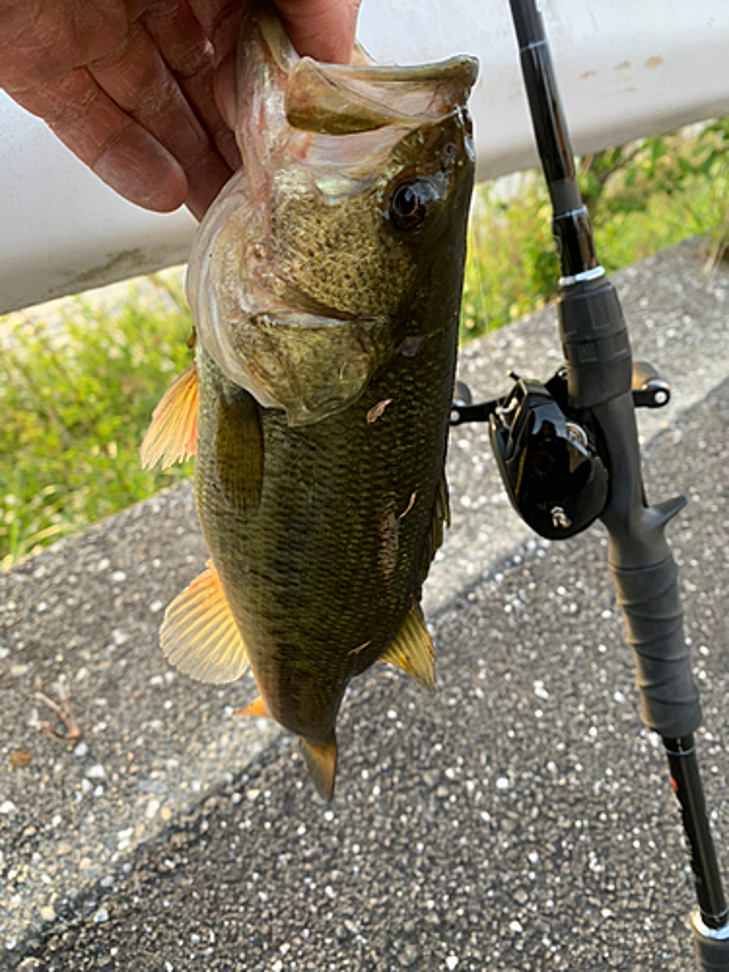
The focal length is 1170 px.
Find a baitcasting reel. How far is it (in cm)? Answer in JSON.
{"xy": [551, 450], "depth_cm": 49.2}
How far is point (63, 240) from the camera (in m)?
0.561
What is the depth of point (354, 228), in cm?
39.4
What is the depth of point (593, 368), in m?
0.503
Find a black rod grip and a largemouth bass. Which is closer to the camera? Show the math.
Black rod grip: pixel (659, 646), depth ~ 52.9 cm
Largemouth bass: pixel (323, 380), depth ~ 40.8 cm
Compare the depths: 40.8 < 52.9
Answer: largemouth bass
